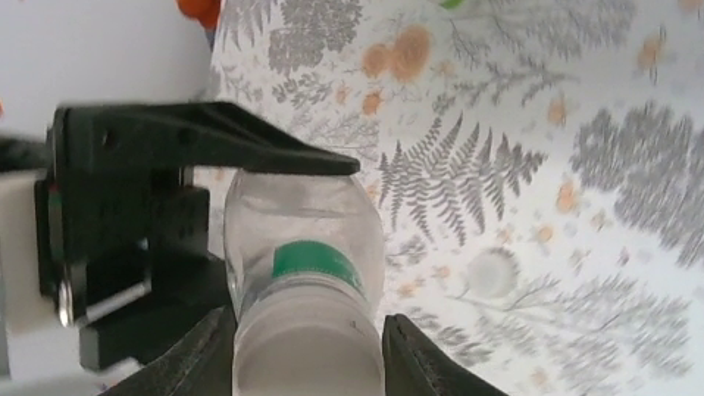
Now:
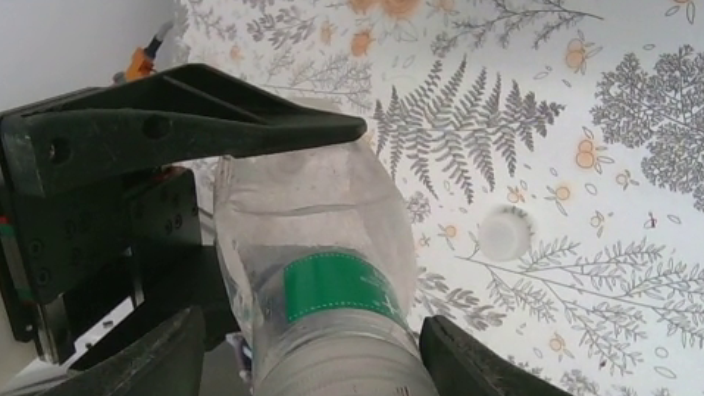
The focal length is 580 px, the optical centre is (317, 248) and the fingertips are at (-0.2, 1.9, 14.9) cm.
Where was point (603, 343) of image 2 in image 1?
[581, 377]
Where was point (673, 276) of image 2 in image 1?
[645, 309]
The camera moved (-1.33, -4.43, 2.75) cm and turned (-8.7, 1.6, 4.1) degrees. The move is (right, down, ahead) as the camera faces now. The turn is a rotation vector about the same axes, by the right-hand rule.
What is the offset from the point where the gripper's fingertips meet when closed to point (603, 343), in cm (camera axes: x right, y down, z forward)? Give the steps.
In image 1: (581, 377)
Lens distortion: small
Corrected for the turn = (581, 377) rotated by (8.7, -1.6, -4.1) degrees = (562, 268)
Parallax in y = 268 - 343 = -75 px
Pixels from centre = 268 - 248 = 20 px
Depth = (focal length × move down - pixels from centre × move ahead) / parallax = (580 × (-4.43) - 20 × 2.75) / (-75) = (-2569.4 - 55) / (-75) = -2624.4 / (-75) = 35.0 cm
Right of the camera ≈ 17.4 cm
Down from the camera ≈ 5.8 cm
Offset = (right, down, depth) - fingertips = (17.4, 5.8, 35.0) - (-0.2, 1.9, 14.9) = (17.6, 3.9, 20.1) cm
Between the fingers? no
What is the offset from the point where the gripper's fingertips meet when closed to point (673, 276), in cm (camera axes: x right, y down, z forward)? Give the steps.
In image 1: (645, 309)
Lens distortion: small
Corrected for the turn = (645, 309) rotated by (8.7, -1.6, -4.1) degrees = (624, 198)
Parallax in y = 198 - 276 = -78 px
Pixels from centre = 198 - 248 = -50 px
Depth = (focal length × move down - pixels from centre × move ahead) / parallax = (580 × (-4.43) - (-50) × 2.75) / (-78) = (-2569.4 - (-137.5)) / (-78) = -2431.9 / (-78) = 31.2 cm
Right of the camera ≈ 19.4 cm
Down from the camera ≈ 1.5 cm
Offset = (right, down, depth) - fingertips = (19.4, 1.5, 31.2) - (-0.2, 1.9, 14.9) = (19.6, -0.4, 16.3) cm
Between the fingers? no
